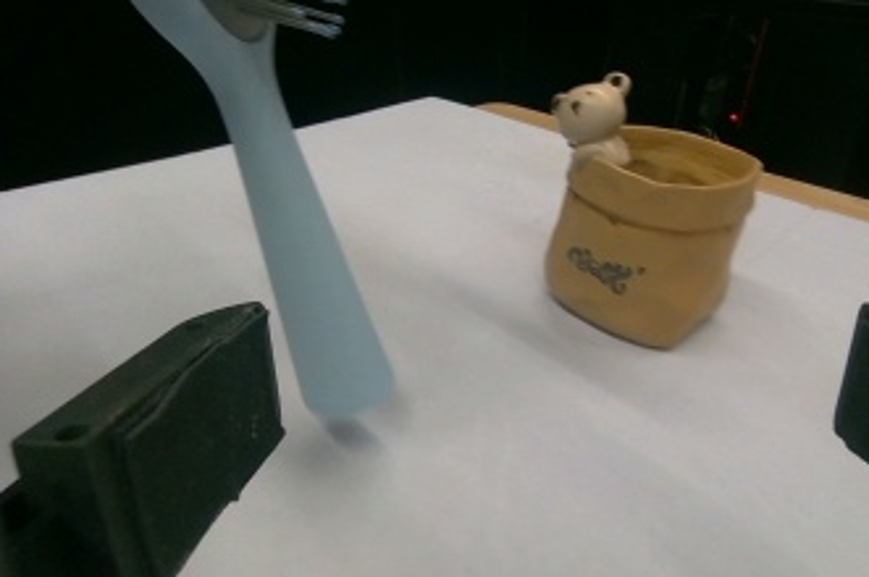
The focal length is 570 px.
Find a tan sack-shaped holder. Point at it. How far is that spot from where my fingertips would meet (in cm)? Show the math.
Where the fingertips would meet: pixel (553, 339), depth ≈ 11.2 cm
Tan sack-shaped holder: pixel (655, 211), depth ≈ 21.9 cm
Forward = object depth - fingertip depth = 21.9 - 11.2 = 10.7 cm
Right of the fingertips ≈ 4.7 cm
Down from the fingertips ≈ -4.3 cm
Total distance = √(forward² + right² + down²) = √(10.7² + 4.7² + (-4.3)²) = 12.5 cm
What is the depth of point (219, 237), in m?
0.327
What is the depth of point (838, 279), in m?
0.306
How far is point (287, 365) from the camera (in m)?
0.237
